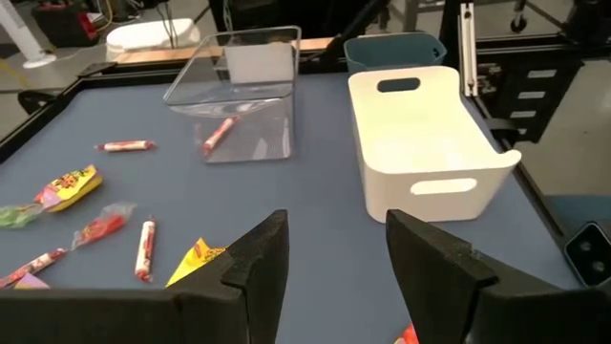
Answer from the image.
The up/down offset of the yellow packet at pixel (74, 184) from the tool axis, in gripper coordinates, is 89 millimetres down.
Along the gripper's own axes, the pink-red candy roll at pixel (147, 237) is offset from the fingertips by 183 millimetres to the left, 119 millimetres down and 189 millimetres forward.
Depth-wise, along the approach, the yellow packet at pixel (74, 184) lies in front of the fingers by 264 millimetres.
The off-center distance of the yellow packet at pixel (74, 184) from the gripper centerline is 308 millimetres to the left.
